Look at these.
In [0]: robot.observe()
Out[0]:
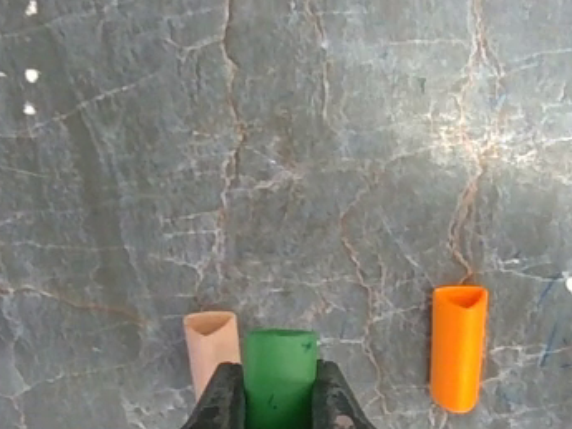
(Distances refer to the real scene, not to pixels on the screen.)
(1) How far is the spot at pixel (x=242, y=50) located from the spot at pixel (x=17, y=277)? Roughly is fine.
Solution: approximately 77 millimetres
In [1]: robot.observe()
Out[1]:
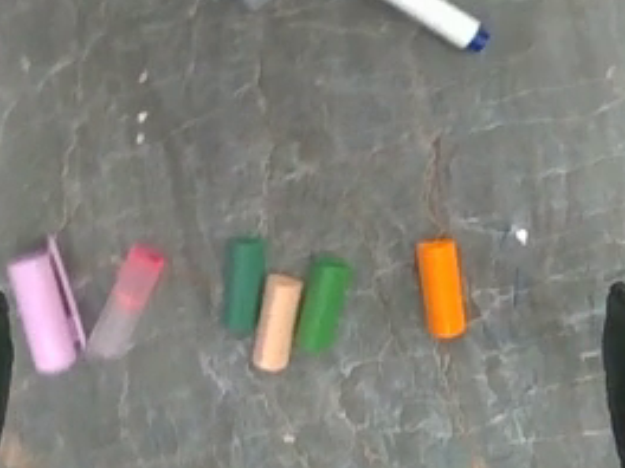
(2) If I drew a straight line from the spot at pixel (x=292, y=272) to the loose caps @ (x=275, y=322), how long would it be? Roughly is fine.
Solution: approximately 18 millimetres
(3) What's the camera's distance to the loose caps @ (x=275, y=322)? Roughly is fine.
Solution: approximately 342 millimetres
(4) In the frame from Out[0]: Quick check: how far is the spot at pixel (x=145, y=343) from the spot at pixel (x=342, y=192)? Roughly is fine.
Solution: approximately 62 millimetres
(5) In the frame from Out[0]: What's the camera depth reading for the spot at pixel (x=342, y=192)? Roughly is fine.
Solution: approximately 163 millimetres
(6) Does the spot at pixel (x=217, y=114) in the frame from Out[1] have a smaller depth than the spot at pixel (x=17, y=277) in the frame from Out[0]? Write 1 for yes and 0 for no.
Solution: 0
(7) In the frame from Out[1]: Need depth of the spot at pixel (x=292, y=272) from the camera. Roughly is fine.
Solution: approximately 348 millimetres
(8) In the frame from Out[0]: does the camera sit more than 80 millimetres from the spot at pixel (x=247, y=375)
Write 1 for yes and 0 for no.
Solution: 1
